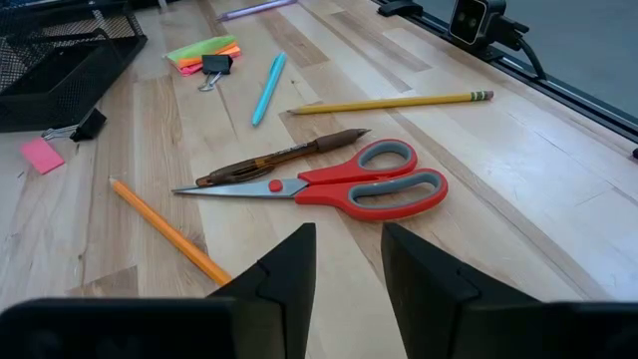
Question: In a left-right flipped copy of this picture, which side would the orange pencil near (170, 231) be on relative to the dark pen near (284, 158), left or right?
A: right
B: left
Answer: A: right

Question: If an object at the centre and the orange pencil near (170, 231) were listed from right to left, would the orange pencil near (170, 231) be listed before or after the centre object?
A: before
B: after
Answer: B: after

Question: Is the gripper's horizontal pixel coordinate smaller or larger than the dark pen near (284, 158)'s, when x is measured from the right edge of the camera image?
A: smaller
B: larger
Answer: A: smaller

